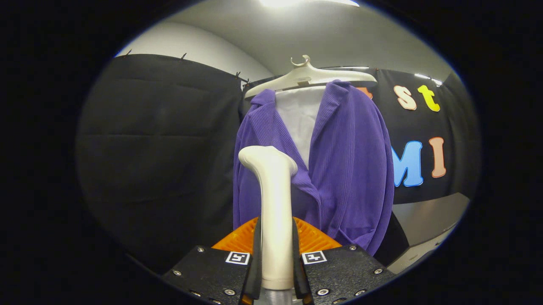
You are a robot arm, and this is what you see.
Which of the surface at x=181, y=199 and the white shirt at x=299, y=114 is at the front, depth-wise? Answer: the white shirt at x=299, y=114
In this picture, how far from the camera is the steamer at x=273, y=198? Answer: 12.1 centimeters
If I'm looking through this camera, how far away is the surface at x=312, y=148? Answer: 25.0 centimeters
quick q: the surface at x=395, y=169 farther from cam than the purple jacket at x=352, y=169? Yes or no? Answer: yes
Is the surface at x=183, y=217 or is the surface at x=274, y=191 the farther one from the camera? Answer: the surface at x=183, y=217
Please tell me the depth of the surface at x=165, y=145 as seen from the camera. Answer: 55.1 centimeters
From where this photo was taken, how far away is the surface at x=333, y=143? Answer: 23.5 centimeters
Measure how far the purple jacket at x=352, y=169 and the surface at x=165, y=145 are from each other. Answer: 78.6 centimeters
